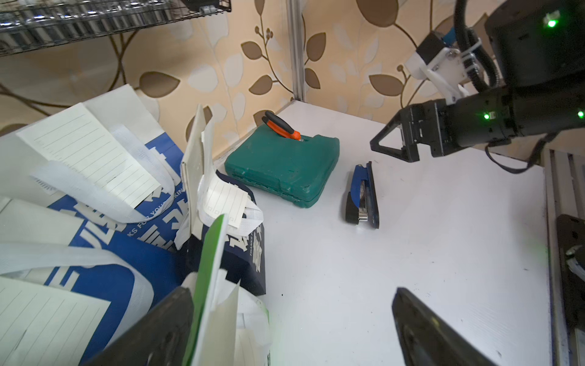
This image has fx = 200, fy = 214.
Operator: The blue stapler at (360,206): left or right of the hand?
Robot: Right.
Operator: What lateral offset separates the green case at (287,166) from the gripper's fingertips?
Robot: Left: 0.4in.
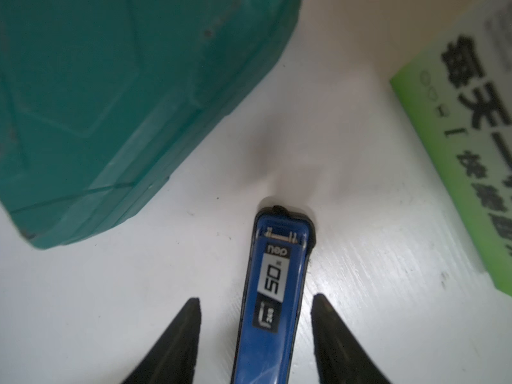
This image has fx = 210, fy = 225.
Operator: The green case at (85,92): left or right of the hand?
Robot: Left.
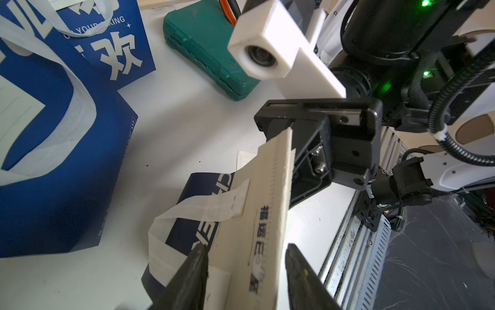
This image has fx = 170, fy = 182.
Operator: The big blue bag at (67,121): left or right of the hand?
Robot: Left.
